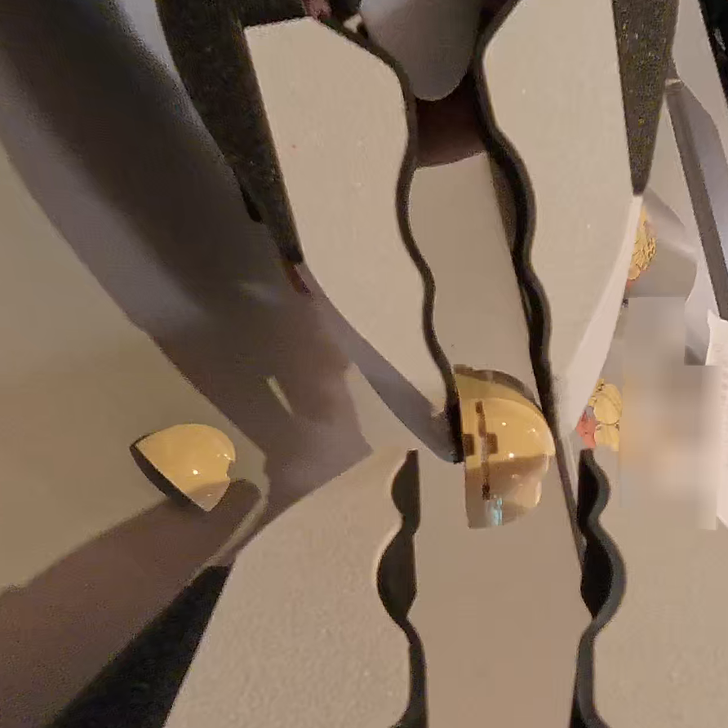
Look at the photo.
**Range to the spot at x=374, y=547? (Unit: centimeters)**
9.5cm

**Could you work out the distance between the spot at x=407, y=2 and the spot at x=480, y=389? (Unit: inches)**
3.2in

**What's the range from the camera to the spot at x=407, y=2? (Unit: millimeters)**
157mm

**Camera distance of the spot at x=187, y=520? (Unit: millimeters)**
172mm

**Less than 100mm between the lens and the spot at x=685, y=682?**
yes

